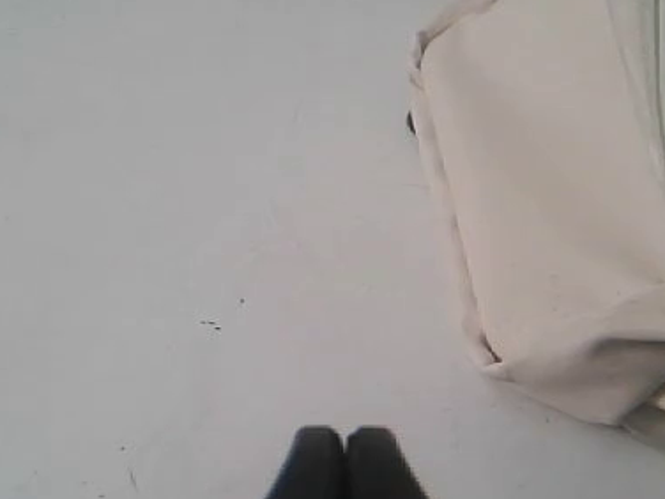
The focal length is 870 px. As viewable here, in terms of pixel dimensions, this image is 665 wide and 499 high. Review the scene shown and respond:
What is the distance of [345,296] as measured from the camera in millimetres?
330

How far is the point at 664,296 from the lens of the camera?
0.24 metres

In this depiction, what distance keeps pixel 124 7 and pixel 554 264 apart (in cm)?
35.7

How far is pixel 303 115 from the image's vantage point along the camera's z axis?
431 millimetres

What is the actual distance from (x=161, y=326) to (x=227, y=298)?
0.03 m

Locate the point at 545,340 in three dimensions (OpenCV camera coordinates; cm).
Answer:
(6.6, 2.8, 27.1)

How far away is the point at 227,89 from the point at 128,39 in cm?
8.7

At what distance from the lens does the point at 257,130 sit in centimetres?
42.3

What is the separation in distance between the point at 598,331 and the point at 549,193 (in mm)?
62

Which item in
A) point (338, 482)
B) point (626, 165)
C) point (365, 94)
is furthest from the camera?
point (365, 94)

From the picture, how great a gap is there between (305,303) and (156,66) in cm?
20.9

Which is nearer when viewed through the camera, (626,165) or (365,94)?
(626,165)

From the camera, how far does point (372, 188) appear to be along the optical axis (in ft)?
1.26

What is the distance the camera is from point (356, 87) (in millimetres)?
451

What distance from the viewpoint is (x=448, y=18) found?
0.43m

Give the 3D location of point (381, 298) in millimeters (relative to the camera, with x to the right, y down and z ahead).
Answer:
(18, 18, 328)

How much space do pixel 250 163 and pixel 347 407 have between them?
0.15 m

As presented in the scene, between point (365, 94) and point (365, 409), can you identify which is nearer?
point (365, 409)

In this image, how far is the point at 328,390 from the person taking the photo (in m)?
0.29

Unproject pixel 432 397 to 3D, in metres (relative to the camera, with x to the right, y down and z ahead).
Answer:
(0.033, 0.049, 0.291)

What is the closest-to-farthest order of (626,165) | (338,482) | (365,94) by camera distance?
(338,482) < (626,165) < (365,94)

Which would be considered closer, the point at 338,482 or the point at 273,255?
the point at 338,482

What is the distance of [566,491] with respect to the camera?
26.2 cm
